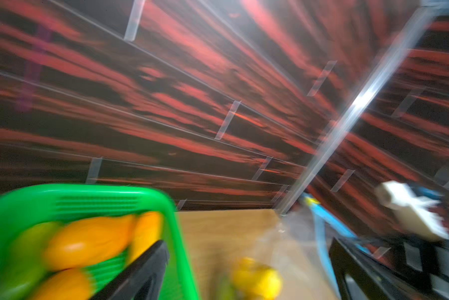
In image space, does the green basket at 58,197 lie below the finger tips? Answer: no
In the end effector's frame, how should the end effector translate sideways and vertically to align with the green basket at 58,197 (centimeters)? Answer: 33.1 left and 11.3 down
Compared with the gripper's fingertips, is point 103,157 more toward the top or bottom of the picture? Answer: top
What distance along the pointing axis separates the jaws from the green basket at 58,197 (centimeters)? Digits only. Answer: 16.9
